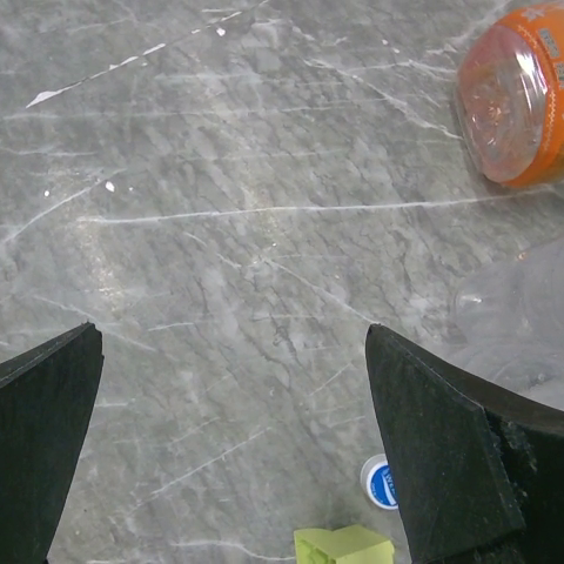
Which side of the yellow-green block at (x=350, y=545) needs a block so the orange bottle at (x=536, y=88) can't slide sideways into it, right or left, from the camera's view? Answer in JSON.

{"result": "right"}

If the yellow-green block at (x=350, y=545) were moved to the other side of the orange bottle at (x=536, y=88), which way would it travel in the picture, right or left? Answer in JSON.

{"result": "right"}

